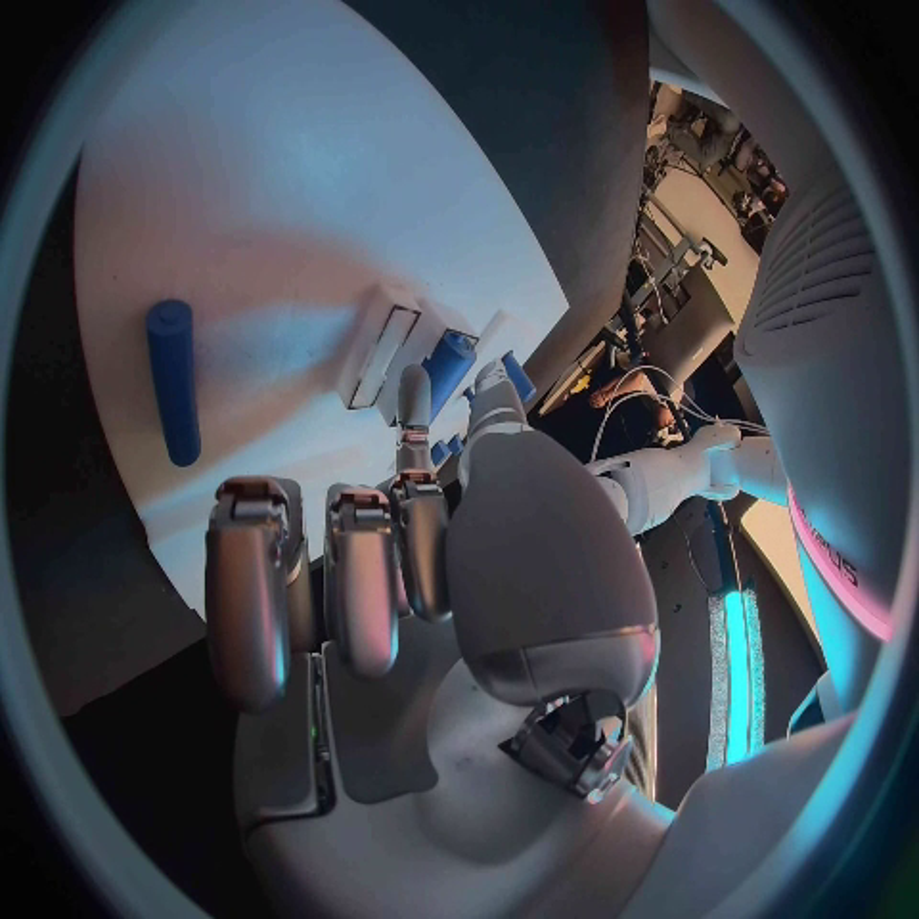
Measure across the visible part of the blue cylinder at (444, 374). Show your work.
Physical span ≈ 2.3 cm
Edges: (423, 360), (458, 384)
Apparent span = sqrt((458 - 423)^2 + (384 - 360)^2) = 42 px
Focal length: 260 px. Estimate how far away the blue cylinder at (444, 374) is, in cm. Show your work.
Distance = focal length * physical span / apparent span = 260 * 2.3 / 42 = 14.2 cm
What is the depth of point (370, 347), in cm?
11.2
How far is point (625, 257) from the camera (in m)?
0.299
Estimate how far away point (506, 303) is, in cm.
18.9
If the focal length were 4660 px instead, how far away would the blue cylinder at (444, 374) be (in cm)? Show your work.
Distance = focal length * physical span / apparent span = 4660 * 2.3 / 42 = 255.2 cm
